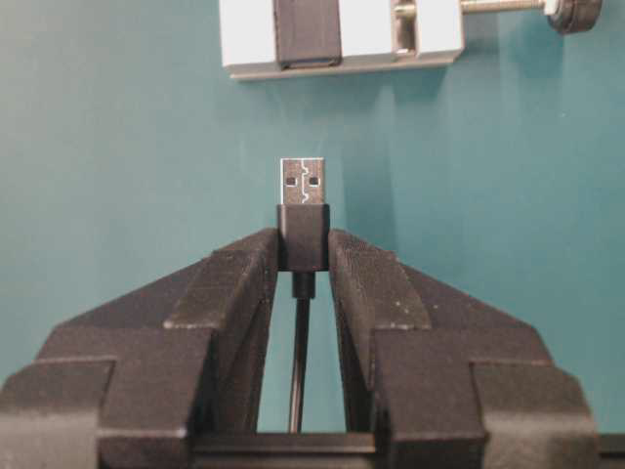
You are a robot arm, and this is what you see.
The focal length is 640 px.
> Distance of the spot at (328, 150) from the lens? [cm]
18.0 centimetres
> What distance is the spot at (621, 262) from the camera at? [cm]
16.9 centimetres
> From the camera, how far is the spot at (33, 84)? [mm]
191 millimetres
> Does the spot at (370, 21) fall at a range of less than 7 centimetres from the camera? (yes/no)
no
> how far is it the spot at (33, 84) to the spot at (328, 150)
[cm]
9.2 centimetres
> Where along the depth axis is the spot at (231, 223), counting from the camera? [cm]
18.3 centimetres
